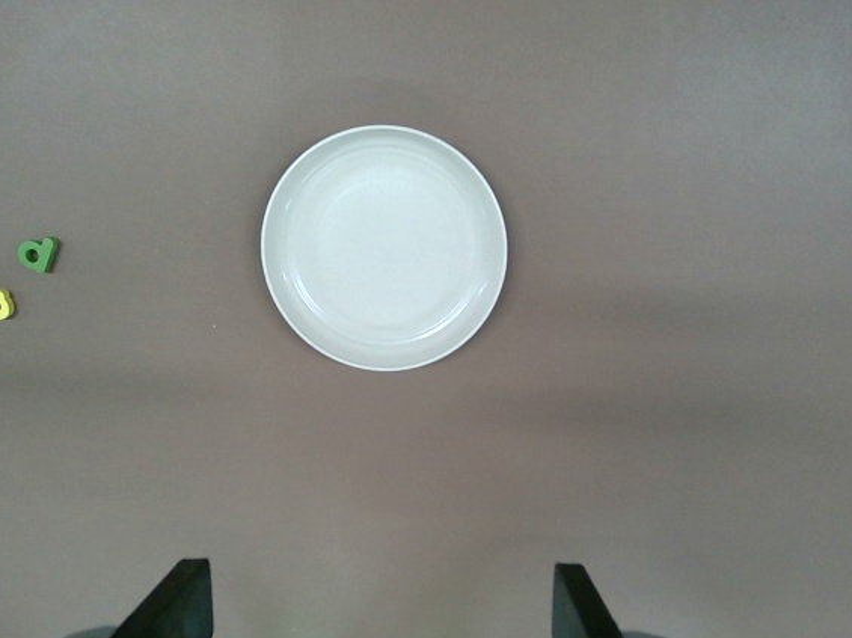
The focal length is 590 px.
What is the Euclidean distance from the gripper fingertips to the beige plate near (386, 246)? Reply in plain English.
=> About 0.359 m.
